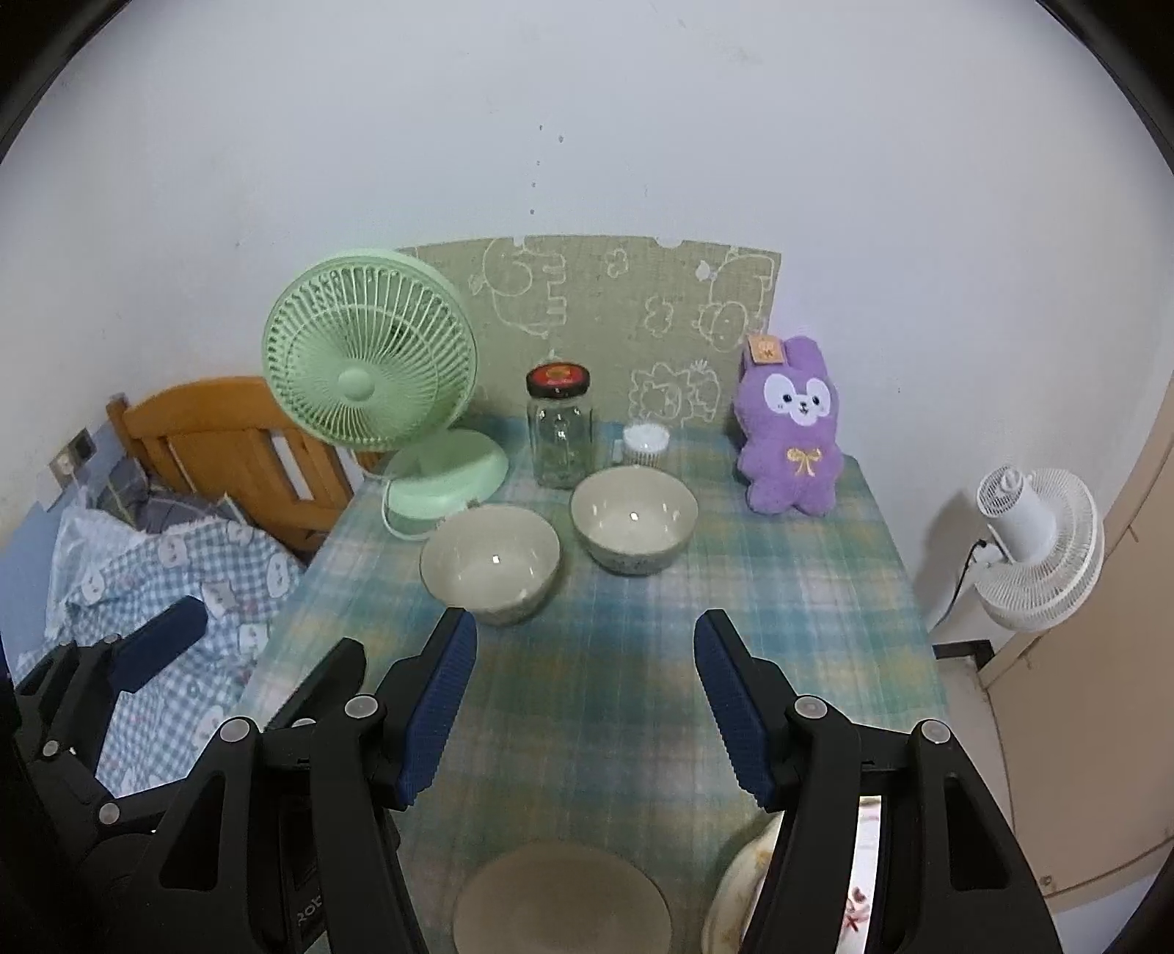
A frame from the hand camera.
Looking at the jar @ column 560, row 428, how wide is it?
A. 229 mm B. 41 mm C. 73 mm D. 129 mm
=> C
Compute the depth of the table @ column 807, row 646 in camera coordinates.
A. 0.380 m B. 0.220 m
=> A
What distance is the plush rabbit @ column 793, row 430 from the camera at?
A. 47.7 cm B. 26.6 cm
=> A
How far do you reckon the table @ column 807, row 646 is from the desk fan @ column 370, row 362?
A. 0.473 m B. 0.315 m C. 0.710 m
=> A
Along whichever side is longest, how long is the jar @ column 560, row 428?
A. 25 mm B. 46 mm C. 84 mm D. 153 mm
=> D
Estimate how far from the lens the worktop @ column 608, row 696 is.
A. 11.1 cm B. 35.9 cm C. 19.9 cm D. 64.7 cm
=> B
